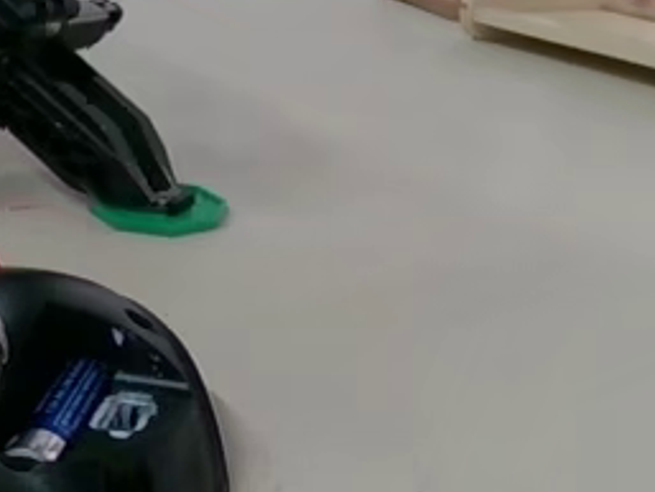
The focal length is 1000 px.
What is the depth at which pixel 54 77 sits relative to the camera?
348mm

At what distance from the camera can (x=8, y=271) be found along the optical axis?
22.6 centimetres

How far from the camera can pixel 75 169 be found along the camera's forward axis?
1.146 ft

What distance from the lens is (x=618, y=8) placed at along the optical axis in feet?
2.719

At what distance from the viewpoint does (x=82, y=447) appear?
0.184 meters

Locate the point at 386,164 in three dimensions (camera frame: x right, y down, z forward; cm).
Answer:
(2.5, -3.6, 44.5)

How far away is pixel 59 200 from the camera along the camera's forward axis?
0.357m

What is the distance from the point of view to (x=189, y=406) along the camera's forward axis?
201 mm

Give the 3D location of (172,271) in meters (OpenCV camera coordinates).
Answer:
(-0.049, 0.008, 0.311)

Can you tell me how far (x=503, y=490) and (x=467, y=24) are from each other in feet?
2.007

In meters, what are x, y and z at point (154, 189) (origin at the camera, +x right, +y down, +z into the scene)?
(-0.061, -0.019, 0.345)

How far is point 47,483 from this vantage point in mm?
178

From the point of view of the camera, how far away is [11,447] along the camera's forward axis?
18.2 cm
